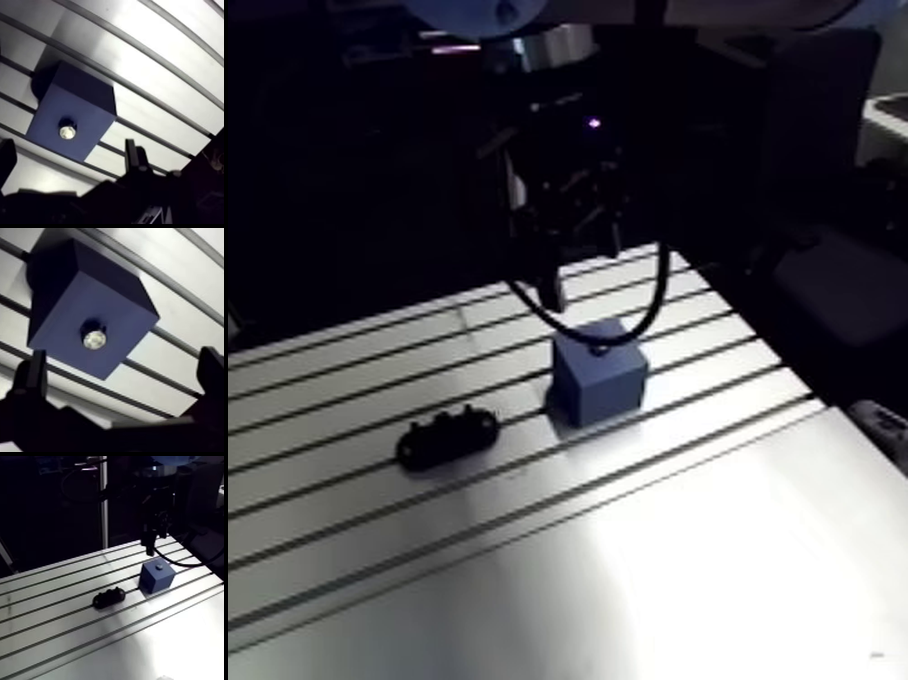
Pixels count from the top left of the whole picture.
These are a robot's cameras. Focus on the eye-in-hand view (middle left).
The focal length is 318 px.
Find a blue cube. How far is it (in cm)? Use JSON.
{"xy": [75, 294], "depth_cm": 22.0}
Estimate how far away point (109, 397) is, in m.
0.378
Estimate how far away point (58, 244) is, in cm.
27.1
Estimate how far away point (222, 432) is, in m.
0.086
